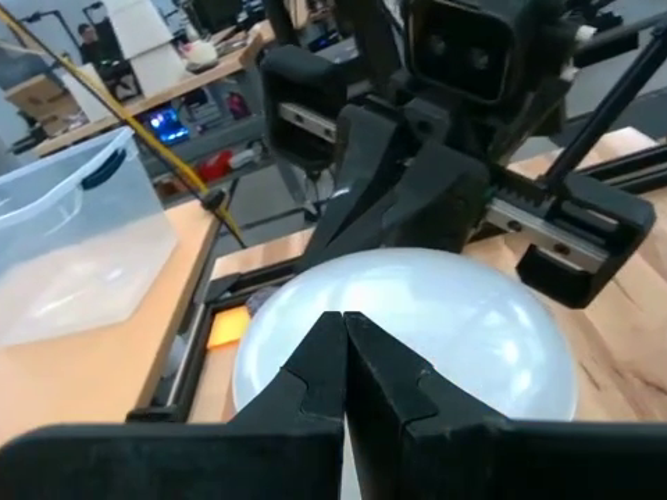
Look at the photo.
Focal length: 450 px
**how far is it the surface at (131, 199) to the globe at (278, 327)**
About 789 millimetres.

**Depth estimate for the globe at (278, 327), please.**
About 133 millimetres.

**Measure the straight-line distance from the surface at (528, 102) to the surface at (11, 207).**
About 1122 millimetres.

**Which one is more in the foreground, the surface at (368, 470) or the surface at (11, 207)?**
The surface at (368, 470).

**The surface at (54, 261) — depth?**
About 711 millimetres.

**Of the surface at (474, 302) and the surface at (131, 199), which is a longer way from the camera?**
The surface at (131, 199).

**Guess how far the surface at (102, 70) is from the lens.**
About 2131 millimetres.

